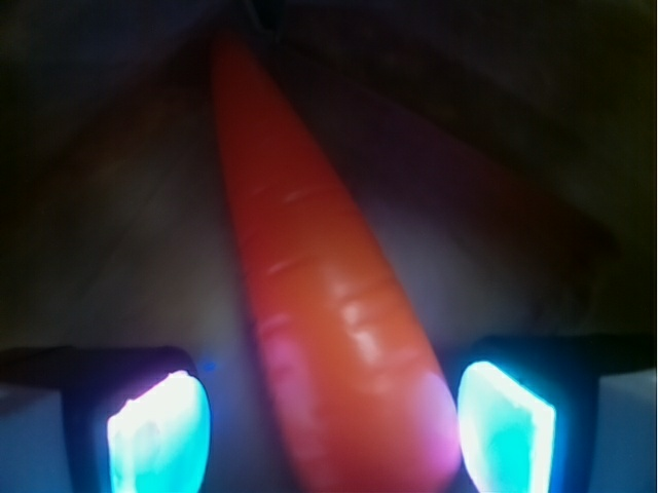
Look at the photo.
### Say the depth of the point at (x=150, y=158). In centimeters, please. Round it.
About 9 cm.

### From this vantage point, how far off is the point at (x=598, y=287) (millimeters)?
About 97 mm.

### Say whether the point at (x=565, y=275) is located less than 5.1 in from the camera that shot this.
Yes.

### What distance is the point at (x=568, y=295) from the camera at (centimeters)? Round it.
About 10 cm.

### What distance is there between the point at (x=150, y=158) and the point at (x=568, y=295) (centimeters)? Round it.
About 12 cm.

